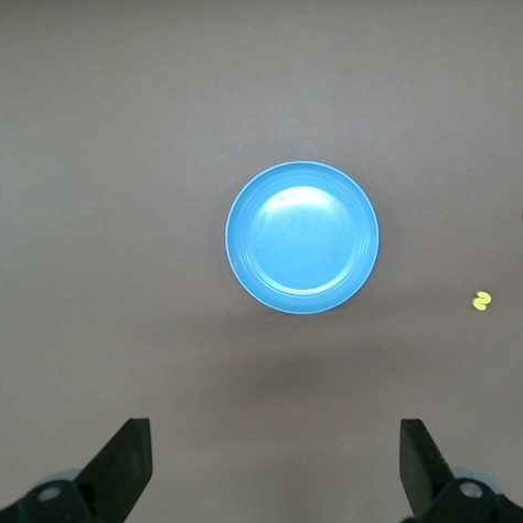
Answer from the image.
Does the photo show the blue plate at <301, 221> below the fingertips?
no
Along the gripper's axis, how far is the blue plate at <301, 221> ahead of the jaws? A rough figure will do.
40 centimeters
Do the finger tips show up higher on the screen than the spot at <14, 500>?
yes
